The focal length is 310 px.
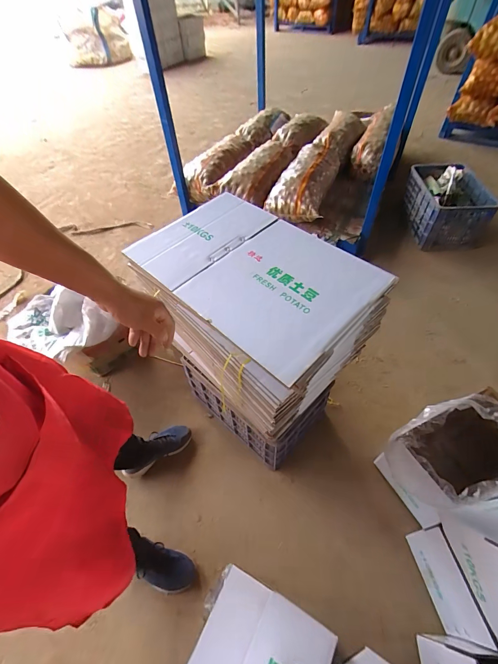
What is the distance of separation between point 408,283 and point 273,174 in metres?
1.069

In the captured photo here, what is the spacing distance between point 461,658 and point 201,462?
917 millimetres

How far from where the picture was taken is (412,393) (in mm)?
1319

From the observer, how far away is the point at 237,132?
2.405 m

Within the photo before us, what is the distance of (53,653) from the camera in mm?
931

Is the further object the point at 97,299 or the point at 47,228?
the point at 97,299

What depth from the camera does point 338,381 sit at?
1.441 meters

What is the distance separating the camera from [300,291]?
0.765 metres

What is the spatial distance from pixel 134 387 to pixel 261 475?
69.3cm

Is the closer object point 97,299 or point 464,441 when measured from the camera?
point 97,299

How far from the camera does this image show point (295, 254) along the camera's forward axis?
2.782ft

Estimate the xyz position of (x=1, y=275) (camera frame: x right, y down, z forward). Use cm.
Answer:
(-164.9, -37.6, 206.9)

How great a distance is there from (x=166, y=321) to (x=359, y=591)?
102.7 cm

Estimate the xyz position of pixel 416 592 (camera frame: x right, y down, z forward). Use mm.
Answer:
(518, 807, 960)

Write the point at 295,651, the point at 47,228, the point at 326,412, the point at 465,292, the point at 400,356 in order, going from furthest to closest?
the point at 465,292 → the point at 400,356 → the point at 326,412 → the point at 295,651 → the point at 47,228

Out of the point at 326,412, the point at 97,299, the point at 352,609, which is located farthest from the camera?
the point at 326,412

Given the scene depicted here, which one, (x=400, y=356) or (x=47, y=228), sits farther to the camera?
(x=400, y=356)

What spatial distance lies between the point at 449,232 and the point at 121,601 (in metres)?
2.269

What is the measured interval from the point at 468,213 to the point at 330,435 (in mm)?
1514

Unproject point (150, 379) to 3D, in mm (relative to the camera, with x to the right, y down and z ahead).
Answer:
(-462, 223, 1459)

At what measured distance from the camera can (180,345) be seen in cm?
109.5

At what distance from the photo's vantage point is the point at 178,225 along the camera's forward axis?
961mm

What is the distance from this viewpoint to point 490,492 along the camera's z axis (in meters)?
0.851
